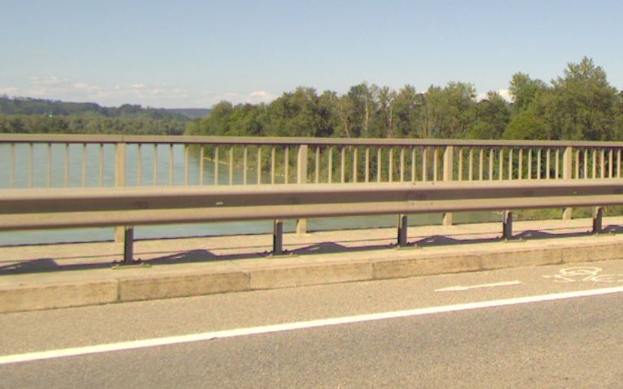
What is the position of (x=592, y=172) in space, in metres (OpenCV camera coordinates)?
(3.80, -0.28, 10.40)

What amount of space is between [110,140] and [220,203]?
1.55 meters

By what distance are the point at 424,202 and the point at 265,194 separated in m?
1.62

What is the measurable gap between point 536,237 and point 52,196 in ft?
15.8

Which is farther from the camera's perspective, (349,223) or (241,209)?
(349,223)

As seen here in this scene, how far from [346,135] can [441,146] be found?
4.22ft

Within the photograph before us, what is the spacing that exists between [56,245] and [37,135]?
992 mm

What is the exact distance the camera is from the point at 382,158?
9.13 m

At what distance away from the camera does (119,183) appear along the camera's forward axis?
255 inches

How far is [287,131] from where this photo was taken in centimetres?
860

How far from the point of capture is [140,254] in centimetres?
708

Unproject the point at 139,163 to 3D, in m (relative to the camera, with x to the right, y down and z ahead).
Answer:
(-1.66, -0.30, 8.02)

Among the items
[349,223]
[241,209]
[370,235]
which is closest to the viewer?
[241,209]

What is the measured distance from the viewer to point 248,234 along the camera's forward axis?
27.2ft

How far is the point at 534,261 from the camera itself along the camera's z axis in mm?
7927

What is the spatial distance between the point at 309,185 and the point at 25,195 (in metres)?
2.27

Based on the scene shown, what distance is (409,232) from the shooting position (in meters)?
8.51

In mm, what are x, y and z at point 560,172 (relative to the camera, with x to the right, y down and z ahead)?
(3272, -268, 10168)

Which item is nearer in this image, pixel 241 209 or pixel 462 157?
pixel 241 209

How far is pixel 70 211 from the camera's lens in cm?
640

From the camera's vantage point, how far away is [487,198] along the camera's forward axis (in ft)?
26.1

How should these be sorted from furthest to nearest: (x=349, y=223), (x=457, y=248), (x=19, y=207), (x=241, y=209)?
1. (x=349, y=223)
2. (x=457, y=248)
3. (x=241, y=209)
4. (x=19, y=207)
